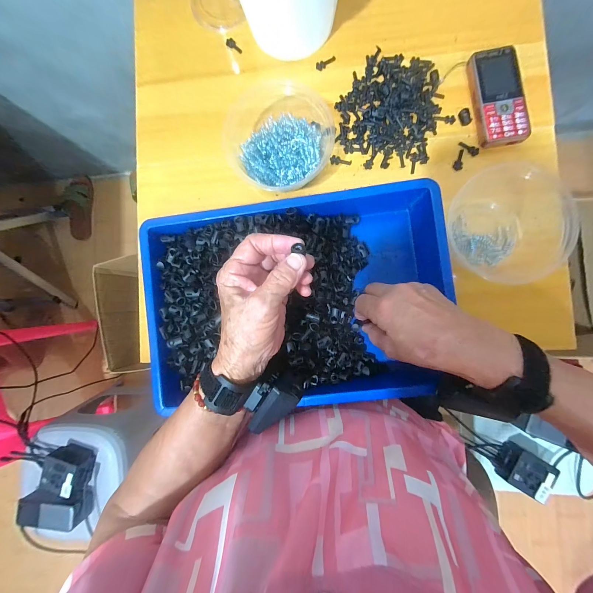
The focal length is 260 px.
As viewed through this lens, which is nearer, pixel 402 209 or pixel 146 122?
pixel 402 209

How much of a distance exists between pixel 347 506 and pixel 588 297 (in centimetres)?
91.1

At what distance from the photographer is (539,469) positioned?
0.506 m

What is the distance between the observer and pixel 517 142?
34.1 cm

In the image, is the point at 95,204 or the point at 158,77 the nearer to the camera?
the point at 158,77

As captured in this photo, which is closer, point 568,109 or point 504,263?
point 504,263

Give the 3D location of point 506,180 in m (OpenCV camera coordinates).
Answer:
(0.280, -0.155, 0.341)

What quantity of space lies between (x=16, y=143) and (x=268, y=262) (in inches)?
38.56

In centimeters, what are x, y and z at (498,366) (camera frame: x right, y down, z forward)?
(16.9, 5.9, 21.4)

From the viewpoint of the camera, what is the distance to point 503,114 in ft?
1.098

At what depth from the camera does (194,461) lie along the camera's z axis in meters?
0.254

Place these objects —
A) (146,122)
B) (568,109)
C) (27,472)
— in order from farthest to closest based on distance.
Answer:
(568,109) → (27,472) → (146,122)

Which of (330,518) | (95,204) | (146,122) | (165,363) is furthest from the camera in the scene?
(95,204)

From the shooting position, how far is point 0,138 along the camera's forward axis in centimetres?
68.1

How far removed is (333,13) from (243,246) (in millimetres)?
378

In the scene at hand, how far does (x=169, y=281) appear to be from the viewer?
12.96 inches

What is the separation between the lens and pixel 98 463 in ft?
1.947

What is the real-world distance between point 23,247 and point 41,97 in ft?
1.838

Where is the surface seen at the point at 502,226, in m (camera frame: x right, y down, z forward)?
(0.276, -0.094, 0.343)

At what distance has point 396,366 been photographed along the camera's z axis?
0.340m

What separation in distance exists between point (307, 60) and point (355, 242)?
286 millimetres

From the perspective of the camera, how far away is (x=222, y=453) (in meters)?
0.280

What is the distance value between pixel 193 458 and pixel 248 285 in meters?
0.180
